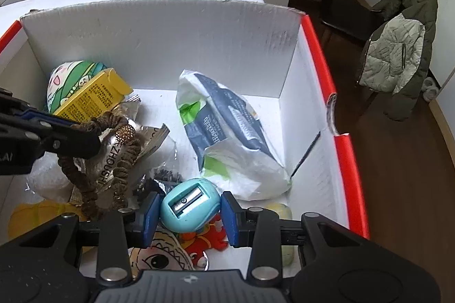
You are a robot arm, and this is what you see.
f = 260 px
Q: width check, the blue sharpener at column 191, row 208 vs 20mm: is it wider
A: yes
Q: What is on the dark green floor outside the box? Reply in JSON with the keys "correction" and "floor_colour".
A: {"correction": "The floor is not green; it is dark brown.", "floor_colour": "dark brown"}
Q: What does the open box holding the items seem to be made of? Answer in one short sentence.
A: It seems to be made of cardboard.
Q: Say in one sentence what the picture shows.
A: A black gripper reaches into an open box of assorted small items, with a dark floor and some clothing visible beyond it.
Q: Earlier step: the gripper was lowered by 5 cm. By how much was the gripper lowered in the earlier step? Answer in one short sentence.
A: The gripper was lowered by 5 cm.
